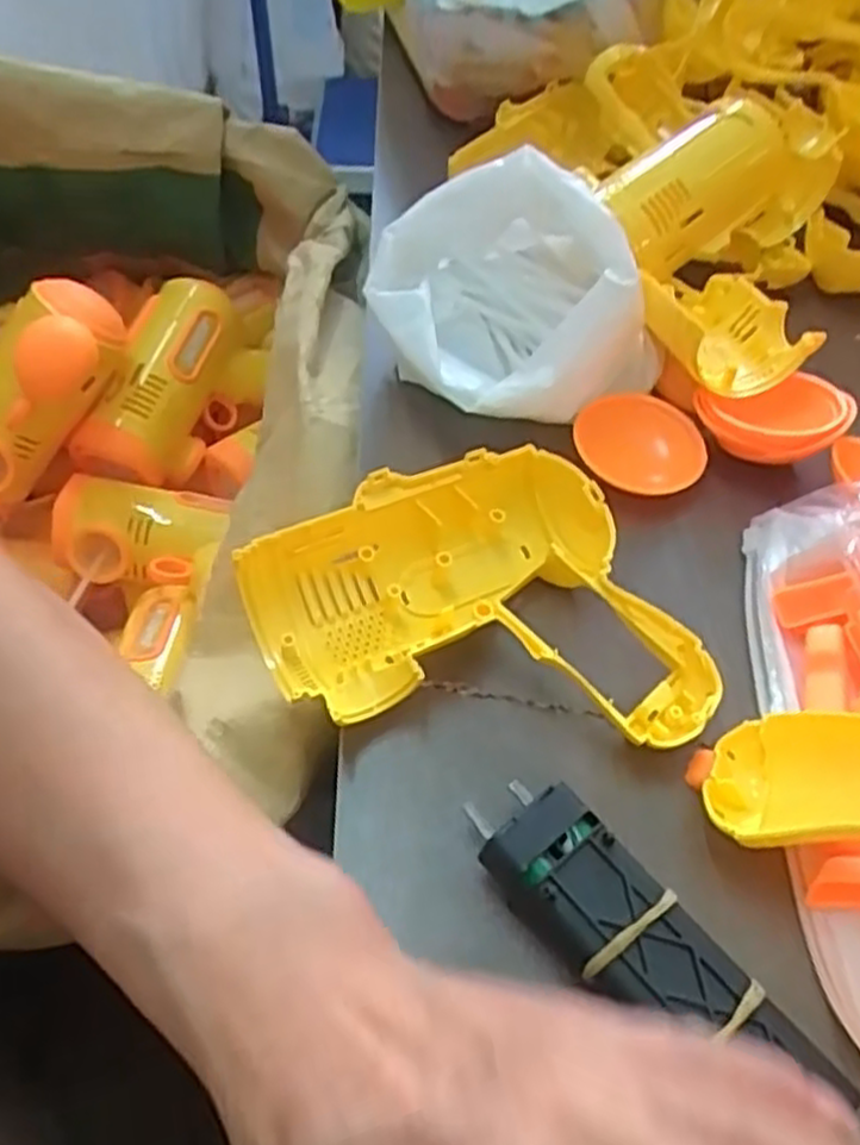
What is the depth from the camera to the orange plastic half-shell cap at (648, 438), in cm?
37.3
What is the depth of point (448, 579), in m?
0.287
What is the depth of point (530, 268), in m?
0.357
